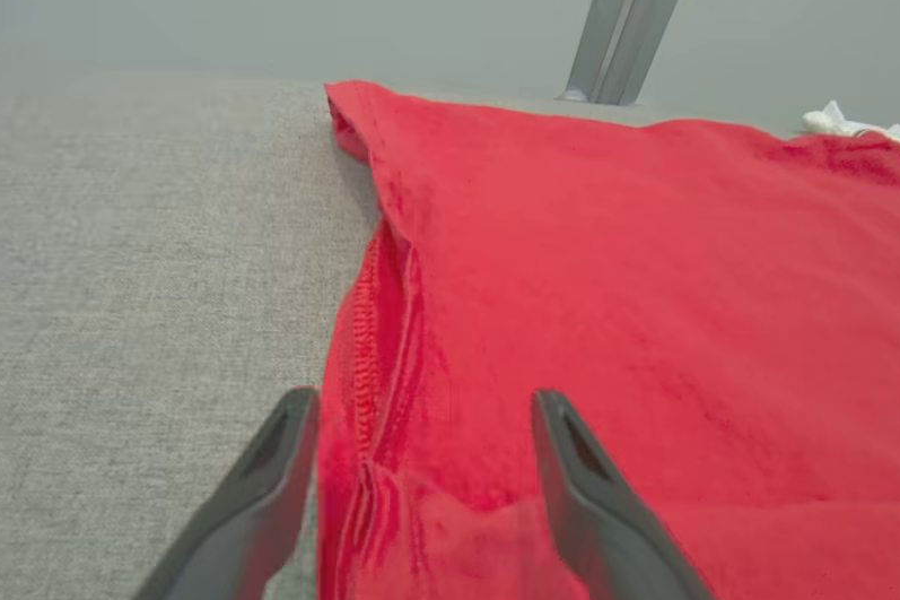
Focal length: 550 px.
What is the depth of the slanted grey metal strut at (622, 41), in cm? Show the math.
True size ≈ 7.7 cm
Opposite edges: (582, 30), (656, 52)
Size in the image = √((656 − 582)² + (52 − 30)²) = 77 px
Distance from the camera = focal length × true size / size in the image = 550 × 7.7 / 77 = 55.0 cm
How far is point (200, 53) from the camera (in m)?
0.53
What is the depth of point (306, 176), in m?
0.21
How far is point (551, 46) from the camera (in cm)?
53.6
